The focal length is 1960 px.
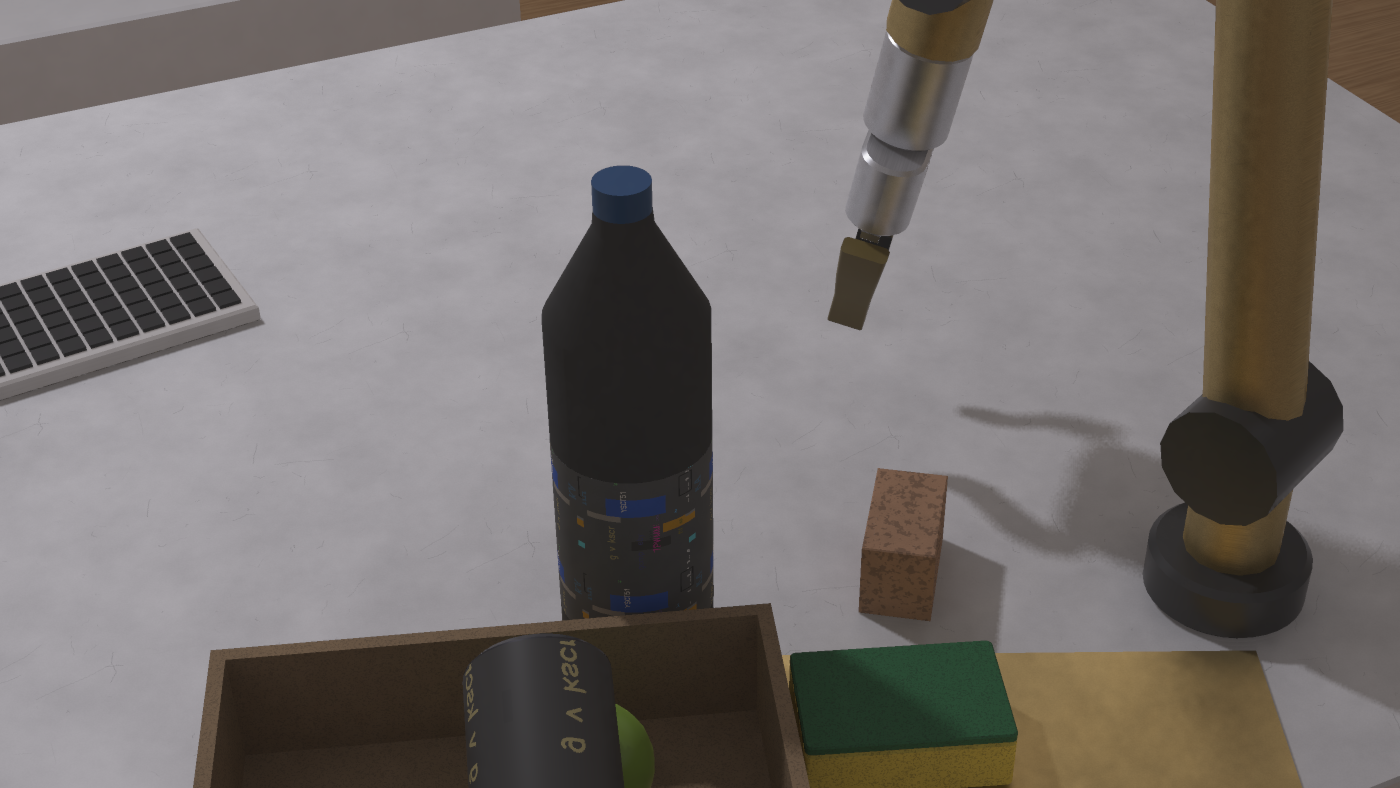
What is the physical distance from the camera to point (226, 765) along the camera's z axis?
3.316 ft

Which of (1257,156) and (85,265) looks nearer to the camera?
(1257,156)

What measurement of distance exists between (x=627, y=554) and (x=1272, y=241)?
377mm

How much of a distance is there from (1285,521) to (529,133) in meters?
0.767

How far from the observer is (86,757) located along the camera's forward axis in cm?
108.1

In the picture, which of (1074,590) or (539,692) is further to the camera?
(1074,590)

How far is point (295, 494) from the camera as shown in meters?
1.266

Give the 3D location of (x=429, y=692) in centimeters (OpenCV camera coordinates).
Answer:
(-14.7, 16.2, 106.2)

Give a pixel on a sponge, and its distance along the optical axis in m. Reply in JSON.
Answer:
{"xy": [904, 716], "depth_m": 1.042}

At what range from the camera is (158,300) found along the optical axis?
1.422 metres

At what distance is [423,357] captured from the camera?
139.0 cm

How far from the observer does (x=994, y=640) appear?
1.149 metres

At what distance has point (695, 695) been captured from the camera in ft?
3.563

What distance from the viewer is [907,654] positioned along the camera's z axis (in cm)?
108.0

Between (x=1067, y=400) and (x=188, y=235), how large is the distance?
0.673 meters

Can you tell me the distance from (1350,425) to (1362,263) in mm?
212

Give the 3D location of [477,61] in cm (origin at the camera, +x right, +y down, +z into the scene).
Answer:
(-20.1, -30.0, 176.6)

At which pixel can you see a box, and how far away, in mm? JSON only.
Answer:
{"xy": [902, 544], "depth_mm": 1142}

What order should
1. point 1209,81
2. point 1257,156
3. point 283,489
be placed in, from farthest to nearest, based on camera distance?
point 1209,81, point 283,489, point 1257,156
